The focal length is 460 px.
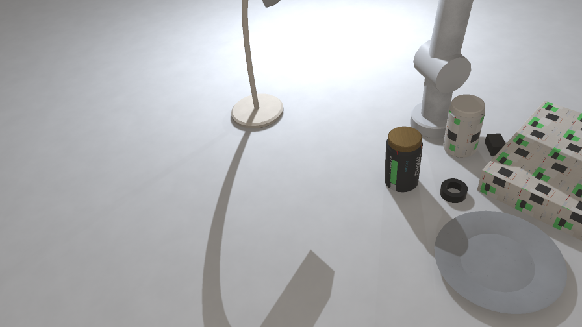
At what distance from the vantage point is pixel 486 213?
90.0 centimetres

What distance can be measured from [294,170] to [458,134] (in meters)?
0.37

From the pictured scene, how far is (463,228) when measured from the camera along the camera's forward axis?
88.5 cm

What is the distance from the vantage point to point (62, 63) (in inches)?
62.40

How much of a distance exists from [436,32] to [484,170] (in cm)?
30.3

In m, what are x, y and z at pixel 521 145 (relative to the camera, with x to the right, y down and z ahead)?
(0.486, -0.039, 0.963)

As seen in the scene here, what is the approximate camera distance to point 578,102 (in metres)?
1.14

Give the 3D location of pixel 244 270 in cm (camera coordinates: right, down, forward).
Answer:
(-9.0, 20.8, 88.2)

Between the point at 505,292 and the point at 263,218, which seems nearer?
the point at 505,292

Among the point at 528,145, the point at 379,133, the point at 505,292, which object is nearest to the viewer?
the point at 505,292

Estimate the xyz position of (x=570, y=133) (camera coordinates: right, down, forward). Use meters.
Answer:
(0.596, -0.064, 0.972)

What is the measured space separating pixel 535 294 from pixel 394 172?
334mm

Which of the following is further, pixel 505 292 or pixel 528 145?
pixel 528 145

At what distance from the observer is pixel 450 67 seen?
0.97 metres

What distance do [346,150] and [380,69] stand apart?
366 mm

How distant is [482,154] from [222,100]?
70.8 cm

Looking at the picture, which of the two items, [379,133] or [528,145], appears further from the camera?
[379,133]

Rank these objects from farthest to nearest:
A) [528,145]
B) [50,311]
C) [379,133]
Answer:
1. [379,133]
2. [528,145]
3. [50,311]

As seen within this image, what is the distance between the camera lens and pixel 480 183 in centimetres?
94.7

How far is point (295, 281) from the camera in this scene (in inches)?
33.57

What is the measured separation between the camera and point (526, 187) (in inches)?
34.53

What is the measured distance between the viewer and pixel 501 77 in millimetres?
1247

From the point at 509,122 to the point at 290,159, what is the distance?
1.770 feet
